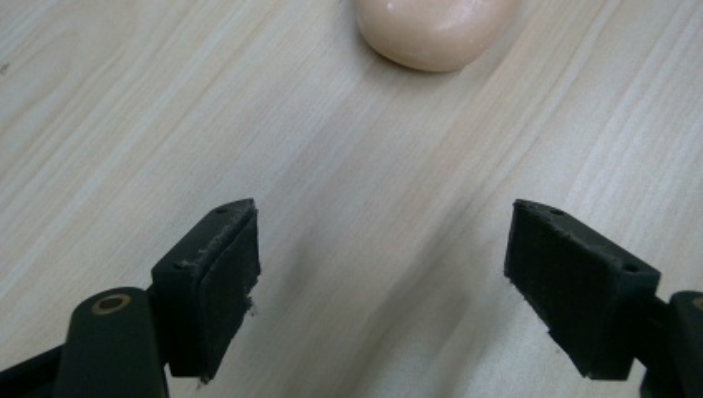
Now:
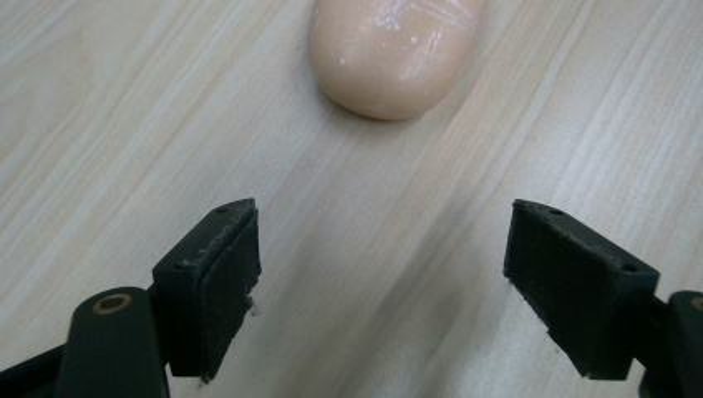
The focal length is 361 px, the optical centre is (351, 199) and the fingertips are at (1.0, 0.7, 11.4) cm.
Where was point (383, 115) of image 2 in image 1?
[425, 64]
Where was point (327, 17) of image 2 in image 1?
out of view
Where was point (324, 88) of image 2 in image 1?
[367, 35]
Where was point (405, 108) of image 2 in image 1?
[448, 57]
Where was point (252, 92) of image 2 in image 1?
[294, 40]
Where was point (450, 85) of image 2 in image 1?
[493, 37]
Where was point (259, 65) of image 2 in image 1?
[302, 15]
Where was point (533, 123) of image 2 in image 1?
[571, 84]
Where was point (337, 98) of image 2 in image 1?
[379, 46]
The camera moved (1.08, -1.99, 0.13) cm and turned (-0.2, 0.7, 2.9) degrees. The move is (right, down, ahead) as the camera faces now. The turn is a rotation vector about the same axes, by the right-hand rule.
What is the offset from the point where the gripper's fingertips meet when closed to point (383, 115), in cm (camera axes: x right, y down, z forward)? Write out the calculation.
In image 1: (425, 64)
Lens distortion: small
With the camera's turn undone = (425, 64) rotated by (0.2, -0.7, -2.9) degrees = (414, 59)
Parallax in y = 59 - 115 = -56 px
Pixels from centre = 59 - 199 = -140 px
Depth = (focal length * move down - pixels from centre * move ahead) / parallax = (361 * (-1.99) - (-140) * 0.13) / (-56) = (-718.39 - (-18.2)) / (-56) = -700.19 / (-56) = 12.5 cm
Right of the camera = (x - centre x) * depth / focal length = (383 - 351) * 12.5 / 361 = 1.1 cm
Down from the camera = (y - centre y) * depth / focal length = (115 - 199) * 12.5 / 361 = -2.9 cm
Offset = (right, down, depth) - fingertips = (1.1, -2.9, 12.5) - (1.0, 0.7, 11.4) = (0.1, -3.6, 1.1) cm
Between the fingers? no
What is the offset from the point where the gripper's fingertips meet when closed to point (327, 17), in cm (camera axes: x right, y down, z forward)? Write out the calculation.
In image 1: out of view, so can't triangulate
Depth ~ 11.9 cm
Right of the camera = (x - centre x) * depth / focal length = (327 - 351) * 11.9 / 361 = -0.8 cm
Down from the camera = (y - centre y) * depth / focal length = (17 - 199) * 11.9 / 361 = -6.0 cm
Offset = (right, down, depth) - fingertips = (-0.8, -6.0, 11.9) - (1.0, 0.7, 11.4) = (-1.8, -6.7, 0.5) cm
Between the fingers? no
